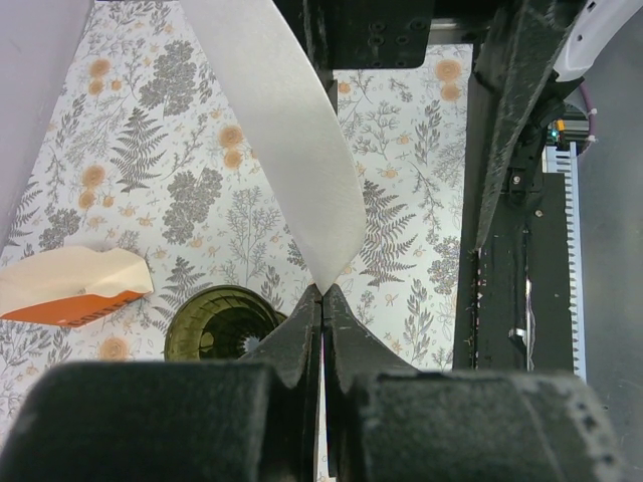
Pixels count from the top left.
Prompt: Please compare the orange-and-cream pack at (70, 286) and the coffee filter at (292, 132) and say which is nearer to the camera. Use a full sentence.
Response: Between the orange-and-cream pack at (70, 286) and the coffee filter at (292, 132), the lens is nearest to the coffee filter.

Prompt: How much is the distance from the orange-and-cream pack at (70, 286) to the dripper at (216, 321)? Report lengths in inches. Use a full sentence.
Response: The real-world distance between the orange-and-cream pack at (70, 286) and the dripper at (216, 321) is approximately 10.2 in.

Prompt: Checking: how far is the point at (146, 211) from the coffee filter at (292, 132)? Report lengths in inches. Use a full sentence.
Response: The coffee filter at (292, 132) lies at a distance from the point at (146, 211) of about 22.4 in.

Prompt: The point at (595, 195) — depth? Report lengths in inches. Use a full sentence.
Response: The estimated depth of the point at (595, 195) from the camera is 20.7 in.

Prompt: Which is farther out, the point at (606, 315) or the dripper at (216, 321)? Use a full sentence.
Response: Out of the point at (606, 315) and the dripper at (216, 321), the one further from the camera is the point at (606, 315).

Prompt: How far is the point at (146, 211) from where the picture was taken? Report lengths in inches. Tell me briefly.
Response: The camera depth at the point at (146, 211) is 24.1 in.

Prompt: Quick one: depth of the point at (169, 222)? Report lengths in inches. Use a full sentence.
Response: Measured from the camera, the point at (169, 222) is 23.7 in away.

